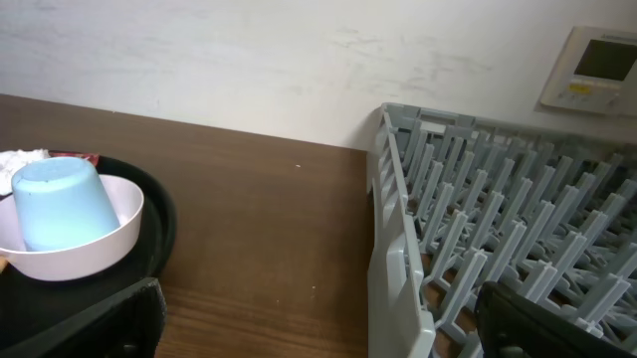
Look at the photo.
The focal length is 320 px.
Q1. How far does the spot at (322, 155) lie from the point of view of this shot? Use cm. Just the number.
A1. 58.3

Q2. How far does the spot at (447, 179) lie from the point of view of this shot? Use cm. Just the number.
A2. 51.3

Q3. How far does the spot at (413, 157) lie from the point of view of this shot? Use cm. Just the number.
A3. 53.8

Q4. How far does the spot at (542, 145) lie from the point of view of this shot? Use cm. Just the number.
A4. 54.5

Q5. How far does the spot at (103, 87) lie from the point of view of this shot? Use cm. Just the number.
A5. 61.0

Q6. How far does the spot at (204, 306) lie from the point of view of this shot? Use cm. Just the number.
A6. 28.3

